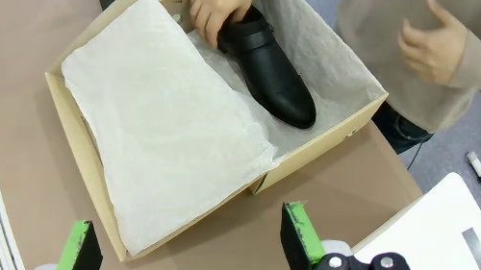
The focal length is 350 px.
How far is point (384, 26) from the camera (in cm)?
53.6
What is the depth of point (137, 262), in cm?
43.2
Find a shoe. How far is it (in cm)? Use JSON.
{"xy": [274, 83], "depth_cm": 51.8}
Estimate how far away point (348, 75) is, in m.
0.49
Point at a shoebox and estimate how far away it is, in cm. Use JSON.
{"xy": [347, 95], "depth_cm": 51.4}
